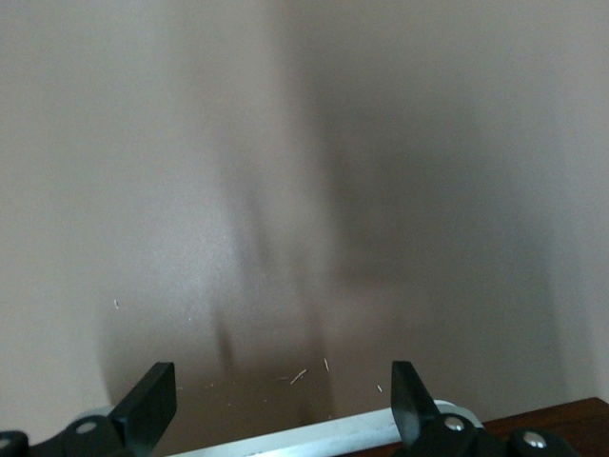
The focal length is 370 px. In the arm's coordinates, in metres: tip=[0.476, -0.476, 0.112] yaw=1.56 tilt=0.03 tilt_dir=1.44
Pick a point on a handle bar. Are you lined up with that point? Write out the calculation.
Handle bar: at (314, 437)
Spot straight below the gripper: (289, 299)
Offset right in the picture ≈ 0.012 m
Offset up in the picture ≈ -0.016 m
Picture right, in the arm's axes = (cos(yaw), sin(yaw)) = (cos(1.56), sin(1.56)) = (0.011, 1.000)
Picture up, in the arm's axes = (-sin(yaw), cos(yaw)) = (-1.000, 0.011)
Move = offset right * picture right + offset up * picture up = 0.012 * (0.011, 1.000) + (-0.016) * (-1.000, 0.011) = (0.016, 0.012) m
New position = tip + move = (0.476, -0.476) + (0.016, 0.012) = (0.492, -0.464) m
Length of the move = sqrt(0.016^2 + 0.012^2) = 0.02000 m
Lined up (within 0.02 m)? 0.02000 >= 0.02, so no
